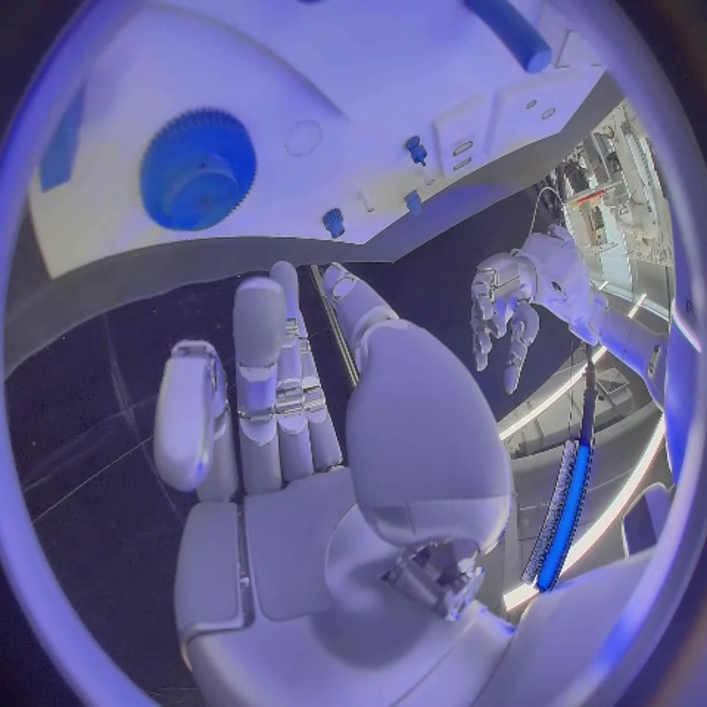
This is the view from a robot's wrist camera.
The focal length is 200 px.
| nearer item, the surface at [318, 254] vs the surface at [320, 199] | The surface at [320, 199] |
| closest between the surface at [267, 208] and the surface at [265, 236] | The surface at [267, 208] |
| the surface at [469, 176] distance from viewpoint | 23.7cm |
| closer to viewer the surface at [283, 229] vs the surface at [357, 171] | The surface at [357, 171] |
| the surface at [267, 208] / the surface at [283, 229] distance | 4.4cm |
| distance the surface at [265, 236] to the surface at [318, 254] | 13.9cm |
